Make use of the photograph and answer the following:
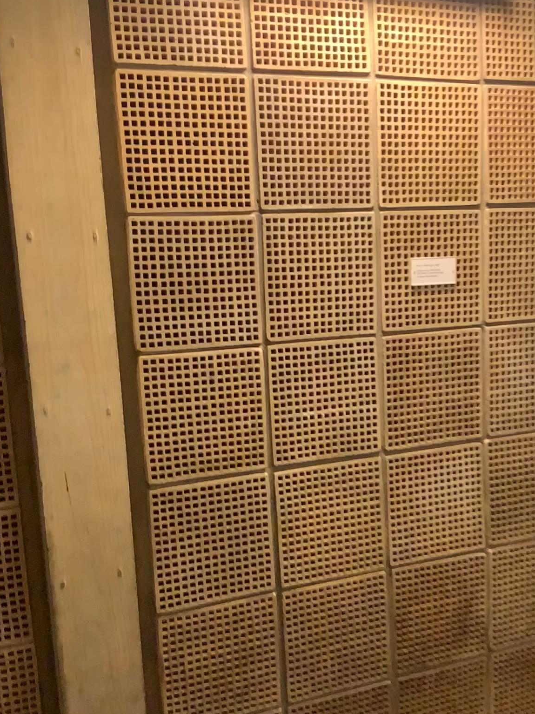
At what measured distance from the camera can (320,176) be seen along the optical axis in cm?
146

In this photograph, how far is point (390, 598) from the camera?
1596mm

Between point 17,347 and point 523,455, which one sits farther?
point 523,455

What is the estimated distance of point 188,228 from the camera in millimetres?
1388

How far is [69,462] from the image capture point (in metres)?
1.31

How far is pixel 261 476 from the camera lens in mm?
1472

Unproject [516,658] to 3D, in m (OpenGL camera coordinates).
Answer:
(0.59, -0.72, -1.73)

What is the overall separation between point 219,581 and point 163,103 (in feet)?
2.99

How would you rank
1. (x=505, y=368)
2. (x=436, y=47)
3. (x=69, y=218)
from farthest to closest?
(x=505, y=368)
(x=436, y=47)
(x=69, y=218)

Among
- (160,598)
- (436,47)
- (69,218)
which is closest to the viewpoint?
(69,218)

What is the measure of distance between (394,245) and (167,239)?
0.47 meters

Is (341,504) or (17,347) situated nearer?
(17,347)

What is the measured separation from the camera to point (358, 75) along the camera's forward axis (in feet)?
4.83

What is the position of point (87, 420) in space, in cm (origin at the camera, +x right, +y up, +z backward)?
(-32, -11, -132)

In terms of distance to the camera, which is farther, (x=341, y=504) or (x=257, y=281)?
(x=341, y=504)

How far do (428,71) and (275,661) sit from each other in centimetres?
125

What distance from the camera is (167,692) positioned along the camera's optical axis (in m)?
1.45

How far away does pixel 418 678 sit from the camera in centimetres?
164

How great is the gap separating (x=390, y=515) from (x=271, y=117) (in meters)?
0.85

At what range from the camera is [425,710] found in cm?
165

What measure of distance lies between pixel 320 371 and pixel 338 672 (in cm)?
65

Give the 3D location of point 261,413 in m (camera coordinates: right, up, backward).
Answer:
(-0.01, -0.11, -1.46)

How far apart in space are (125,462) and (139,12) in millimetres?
798
